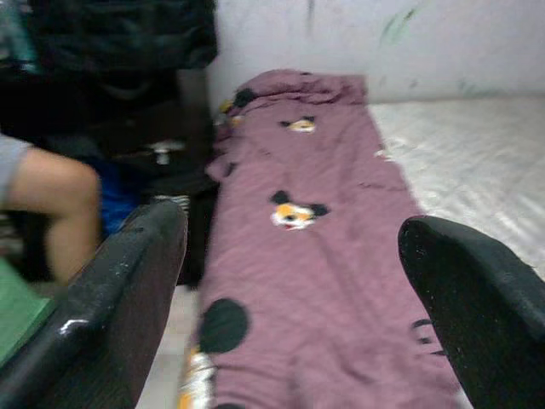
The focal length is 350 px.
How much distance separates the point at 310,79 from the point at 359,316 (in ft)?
3.16

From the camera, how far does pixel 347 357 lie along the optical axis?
0.38 meters

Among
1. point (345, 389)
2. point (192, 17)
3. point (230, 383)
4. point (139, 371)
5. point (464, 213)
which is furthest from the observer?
point (192, 17)

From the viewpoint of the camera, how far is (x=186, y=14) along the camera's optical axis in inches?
33.97

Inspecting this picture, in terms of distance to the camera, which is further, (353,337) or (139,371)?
(353,337)

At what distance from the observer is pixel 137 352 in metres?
0.07

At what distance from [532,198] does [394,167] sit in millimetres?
296

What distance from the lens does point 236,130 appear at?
1.18 meters

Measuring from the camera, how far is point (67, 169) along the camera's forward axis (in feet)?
2.57

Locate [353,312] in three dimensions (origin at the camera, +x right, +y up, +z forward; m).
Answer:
(0.115, -0.158, 0.501)

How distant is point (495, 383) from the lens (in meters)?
0.07

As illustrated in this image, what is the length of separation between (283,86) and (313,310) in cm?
93.9

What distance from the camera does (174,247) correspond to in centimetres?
9.1

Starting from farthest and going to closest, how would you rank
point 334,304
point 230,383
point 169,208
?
point 334,304 → point 230,383 → point 169,208

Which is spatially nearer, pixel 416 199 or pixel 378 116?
pixel 416 199

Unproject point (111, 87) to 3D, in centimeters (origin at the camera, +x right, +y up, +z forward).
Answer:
(-43.7, 31.1, 92.0)

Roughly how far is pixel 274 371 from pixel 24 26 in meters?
1.08

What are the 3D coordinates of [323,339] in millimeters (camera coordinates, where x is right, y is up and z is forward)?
(57, -160, 405)

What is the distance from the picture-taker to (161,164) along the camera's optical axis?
1.09 meters

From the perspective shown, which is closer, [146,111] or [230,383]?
[230,383]

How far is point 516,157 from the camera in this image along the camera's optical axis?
91.3 cm

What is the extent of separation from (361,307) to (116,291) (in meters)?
0.49
